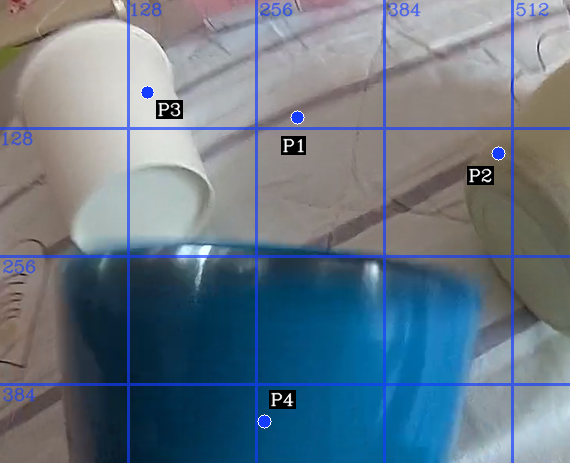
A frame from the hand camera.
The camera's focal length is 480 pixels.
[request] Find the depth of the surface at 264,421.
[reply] 2.2 in
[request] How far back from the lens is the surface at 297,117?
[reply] 8.4 in
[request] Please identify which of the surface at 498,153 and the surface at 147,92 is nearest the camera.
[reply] The surface at 498,153
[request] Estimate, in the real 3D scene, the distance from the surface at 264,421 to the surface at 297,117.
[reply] 6.9 in
